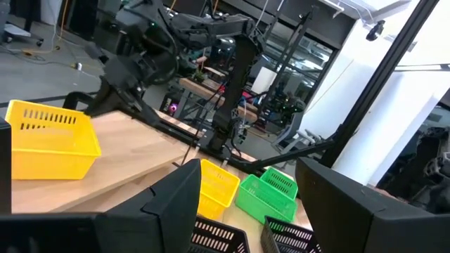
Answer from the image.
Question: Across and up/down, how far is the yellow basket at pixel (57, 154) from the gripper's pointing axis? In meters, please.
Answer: left 0.241 metres, then down 0.081 metres

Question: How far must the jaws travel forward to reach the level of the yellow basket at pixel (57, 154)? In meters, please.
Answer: roughly 0.177 metres

